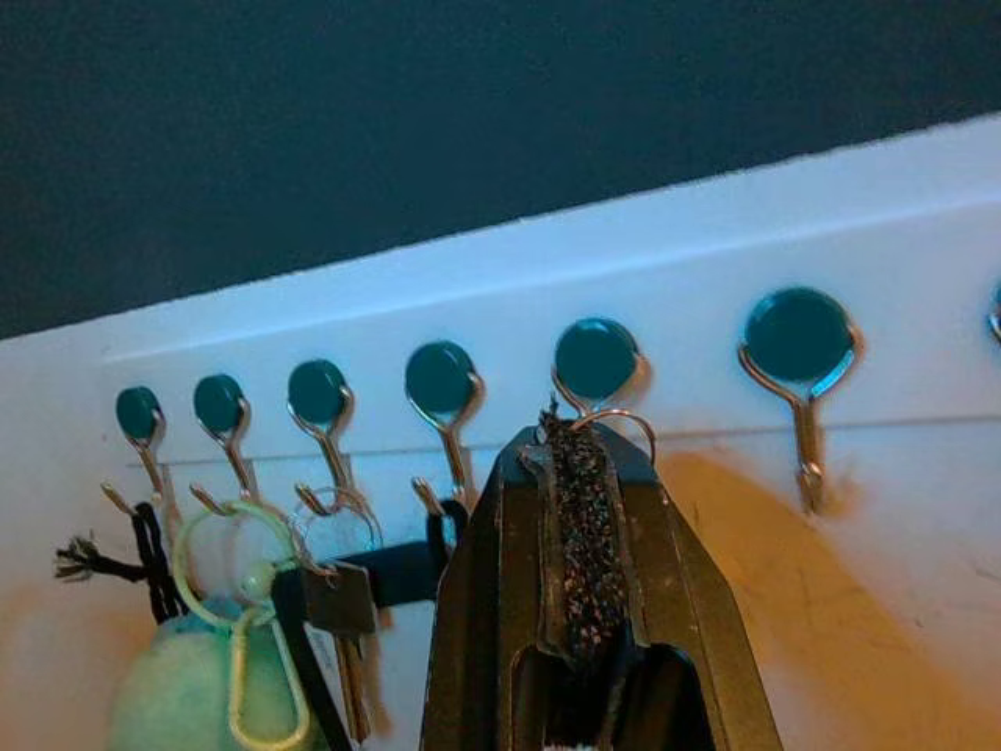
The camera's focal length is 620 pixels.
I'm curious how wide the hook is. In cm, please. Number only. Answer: 2.1
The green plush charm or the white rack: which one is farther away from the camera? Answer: green plush charm
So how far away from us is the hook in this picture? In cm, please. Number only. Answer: 14.1
